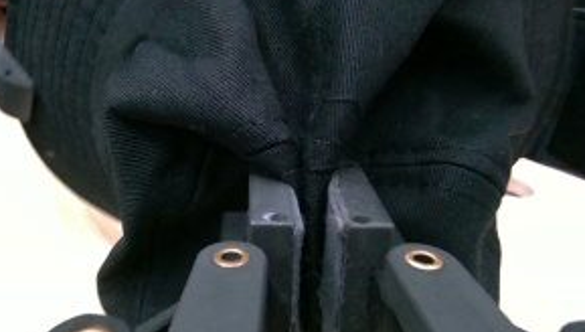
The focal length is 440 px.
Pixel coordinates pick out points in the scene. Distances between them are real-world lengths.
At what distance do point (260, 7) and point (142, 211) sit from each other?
0.051 m

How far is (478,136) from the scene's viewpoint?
0.330 feet

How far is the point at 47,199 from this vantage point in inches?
14.82

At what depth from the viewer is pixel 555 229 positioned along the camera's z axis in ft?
1.341

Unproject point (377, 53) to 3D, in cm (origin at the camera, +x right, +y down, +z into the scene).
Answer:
(1.6, -2.1, 8.3)

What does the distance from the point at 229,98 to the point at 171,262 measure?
4.6 centimetres

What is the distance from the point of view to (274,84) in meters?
0.089

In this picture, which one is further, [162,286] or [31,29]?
[31,29]

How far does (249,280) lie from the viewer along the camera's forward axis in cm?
6.5

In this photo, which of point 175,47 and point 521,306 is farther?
point 521,306

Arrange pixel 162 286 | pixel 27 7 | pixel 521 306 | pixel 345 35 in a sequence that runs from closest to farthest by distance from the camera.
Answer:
pixel 345 35, pixel 162 286, pixel 27 7, pixel 521 306

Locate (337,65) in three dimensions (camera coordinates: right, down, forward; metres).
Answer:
(0.008, -0.019, 0.084)

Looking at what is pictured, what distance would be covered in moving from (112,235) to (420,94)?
0.997ft

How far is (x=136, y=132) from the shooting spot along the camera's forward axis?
0.297 feet

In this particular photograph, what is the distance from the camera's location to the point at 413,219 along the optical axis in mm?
98

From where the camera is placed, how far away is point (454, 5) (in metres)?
0.092

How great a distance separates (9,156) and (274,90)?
0.450 m

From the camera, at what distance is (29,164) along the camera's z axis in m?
0.423

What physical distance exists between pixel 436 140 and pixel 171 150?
5.8cm

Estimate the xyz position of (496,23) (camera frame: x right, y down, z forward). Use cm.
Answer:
(4.3, -3.0, 9.5)

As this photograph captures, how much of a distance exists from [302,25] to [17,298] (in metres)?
0.289

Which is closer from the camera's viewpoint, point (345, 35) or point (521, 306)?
point (345, 35)

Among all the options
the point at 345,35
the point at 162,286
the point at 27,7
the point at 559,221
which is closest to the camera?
the point at 345,35
